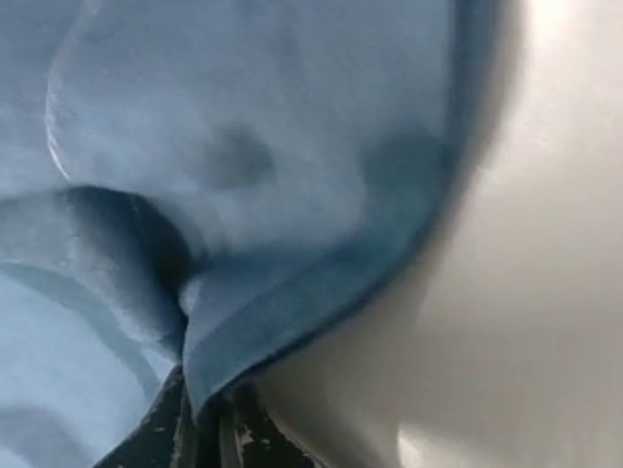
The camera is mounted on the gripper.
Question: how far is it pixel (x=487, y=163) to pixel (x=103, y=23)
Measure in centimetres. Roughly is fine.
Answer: 6cm.

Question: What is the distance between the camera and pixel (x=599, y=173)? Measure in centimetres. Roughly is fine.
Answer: 7cm.

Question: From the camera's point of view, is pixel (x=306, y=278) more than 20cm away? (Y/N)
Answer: N.

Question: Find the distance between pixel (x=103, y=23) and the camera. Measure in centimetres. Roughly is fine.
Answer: 12cm.

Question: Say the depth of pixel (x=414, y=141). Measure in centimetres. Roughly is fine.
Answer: 9cm.

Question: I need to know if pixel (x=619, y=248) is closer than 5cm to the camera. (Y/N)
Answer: N.

